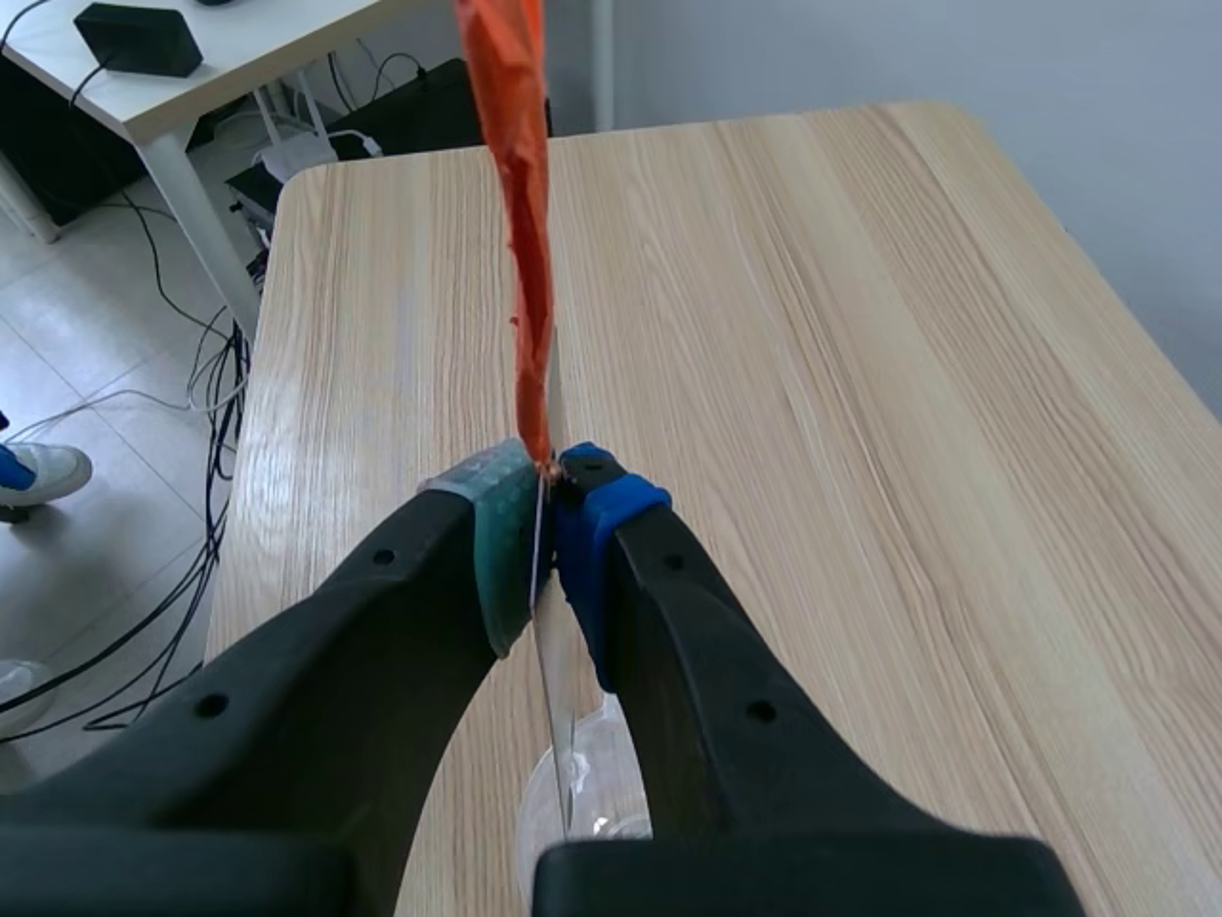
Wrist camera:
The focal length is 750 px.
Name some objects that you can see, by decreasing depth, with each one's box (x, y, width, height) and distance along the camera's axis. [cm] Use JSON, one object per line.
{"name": "white shoe", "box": [0, 443, 92, 65], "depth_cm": 122.8}
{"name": "white shoe", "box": [0, 659, 55, 77], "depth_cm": 109.8}
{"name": "white power adapter", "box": [260, 134, 78, 49], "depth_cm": 102.0}
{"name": "white desk", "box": [4, 0, 408, 336], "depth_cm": 74.1}
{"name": "black box", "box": [74, 4, 128, 72], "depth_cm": 67.6}

